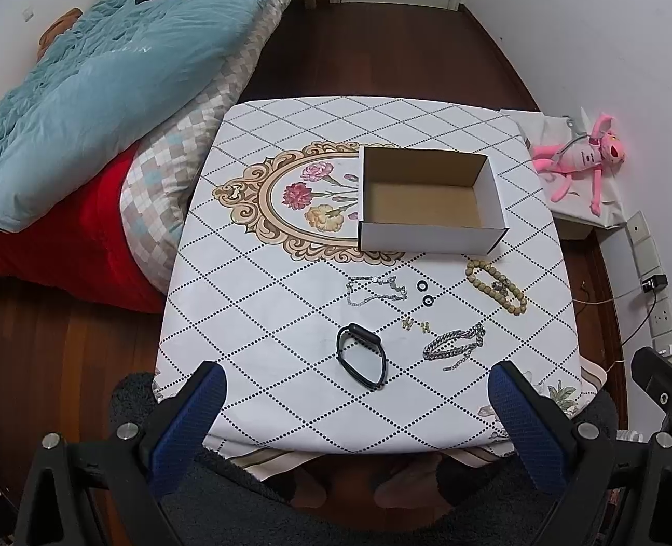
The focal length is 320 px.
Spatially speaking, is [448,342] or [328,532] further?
[448,342]

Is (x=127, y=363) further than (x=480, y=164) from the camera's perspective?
Yes

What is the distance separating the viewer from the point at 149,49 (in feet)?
1.342

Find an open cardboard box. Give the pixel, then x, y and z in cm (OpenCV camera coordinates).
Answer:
(428,228), at (10.2, -4.9, 34.0)

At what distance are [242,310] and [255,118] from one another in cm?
35.8

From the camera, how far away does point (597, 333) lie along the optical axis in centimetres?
74.4

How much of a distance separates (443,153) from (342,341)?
0.273m

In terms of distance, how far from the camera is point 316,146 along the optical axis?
19.08 inches

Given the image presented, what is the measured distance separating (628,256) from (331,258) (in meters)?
0.882

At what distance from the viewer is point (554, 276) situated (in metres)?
0.376

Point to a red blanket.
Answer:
(42, 240)

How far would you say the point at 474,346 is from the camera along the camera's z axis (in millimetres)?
351

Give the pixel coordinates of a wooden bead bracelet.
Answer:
[496, 287]

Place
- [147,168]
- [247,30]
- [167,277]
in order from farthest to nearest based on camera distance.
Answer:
[247,30] → [167,277] → [147,168]

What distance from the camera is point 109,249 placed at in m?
0.469

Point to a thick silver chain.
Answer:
(453,345)

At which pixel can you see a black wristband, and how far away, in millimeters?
[362,355], 357 millimeters

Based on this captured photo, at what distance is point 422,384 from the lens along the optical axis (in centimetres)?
33.9

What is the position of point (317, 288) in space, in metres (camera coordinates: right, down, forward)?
(-0.022, 0.019, 0.391)

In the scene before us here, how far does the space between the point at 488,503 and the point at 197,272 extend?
474mm

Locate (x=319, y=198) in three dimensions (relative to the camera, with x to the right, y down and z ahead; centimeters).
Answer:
(-2.3, -10.5, 44.3)

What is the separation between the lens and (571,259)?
84.2cm

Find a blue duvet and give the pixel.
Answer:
(109, 72)
